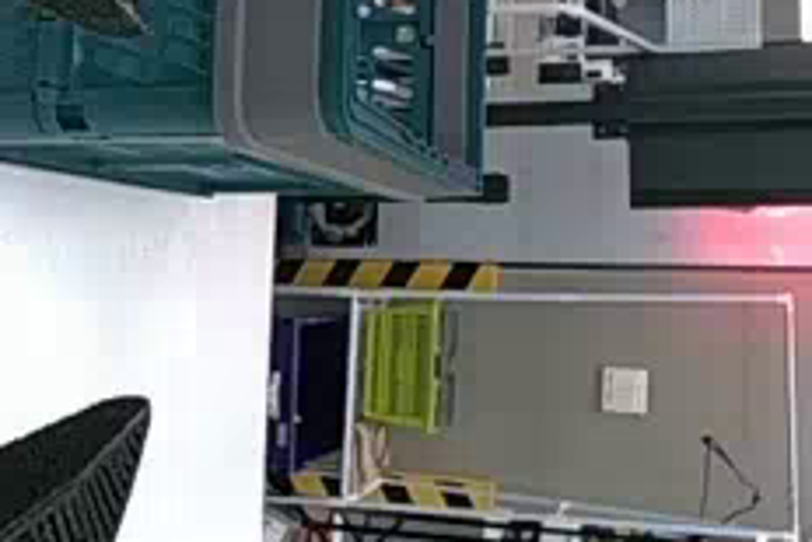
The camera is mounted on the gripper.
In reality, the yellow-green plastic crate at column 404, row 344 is 207 millimetres wide.
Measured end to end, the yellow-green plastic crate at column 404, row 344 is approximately 310 millimetres.
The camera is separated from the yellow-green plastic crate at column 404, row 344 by 2006 millimetres.
